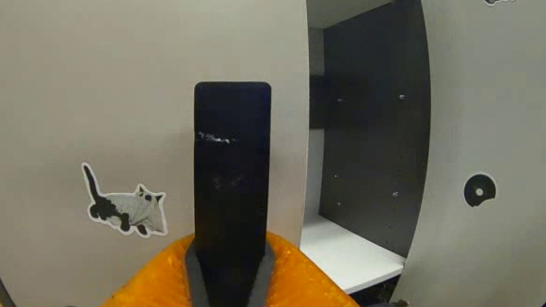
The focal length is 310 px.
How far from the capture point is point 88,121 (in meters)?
0.131

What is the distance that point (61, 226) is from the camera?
0.134m

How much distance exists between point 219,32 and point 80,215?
0.139 meters

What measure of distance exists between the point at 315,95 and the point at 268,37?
1.240 ft

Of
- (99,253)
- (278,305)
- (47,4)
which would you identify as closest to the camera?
(278,305)

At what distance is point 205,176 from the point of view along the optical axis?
11.4cm

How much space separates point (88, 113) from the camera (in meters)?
0.130

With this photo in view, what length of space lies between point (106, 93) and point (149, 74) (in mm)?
25

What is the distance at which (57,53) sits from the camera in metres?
0.117

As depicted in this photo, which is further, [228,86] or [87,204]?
[87,204]

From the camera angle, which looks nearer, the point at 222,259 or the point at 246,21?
the point at 222,259

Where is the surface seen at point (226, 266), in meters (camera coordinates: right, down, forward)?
(-0.018, 0.057, 0.123)

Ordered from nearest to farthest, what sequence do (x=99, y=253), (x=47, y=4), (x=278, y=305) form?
(x=278, y=305) < (x=47, y=4) < (x=99, y=253)

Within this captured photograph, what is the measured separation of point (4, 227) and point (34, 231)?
0.84 inches

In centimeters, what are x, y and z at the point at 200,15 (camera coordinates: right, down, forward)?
(-3.8, -8.4, 14.2)

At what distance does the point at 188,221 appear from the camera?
161 millimetres

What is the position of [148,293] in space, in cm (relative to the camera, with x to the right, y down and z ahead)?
(-3.8, 5.5, 8.5)

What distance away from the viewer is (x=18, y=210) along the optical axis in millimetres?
122

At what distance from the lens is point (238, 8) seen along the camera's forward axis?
0.149 meters

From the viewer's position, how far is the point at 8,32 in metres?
0.101

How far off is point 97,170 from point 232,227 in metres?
0.079

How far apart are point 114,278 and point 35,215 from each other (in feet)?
0.208

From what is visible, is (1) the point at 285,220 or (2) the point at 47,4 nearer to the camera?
(2) the point at 47,4
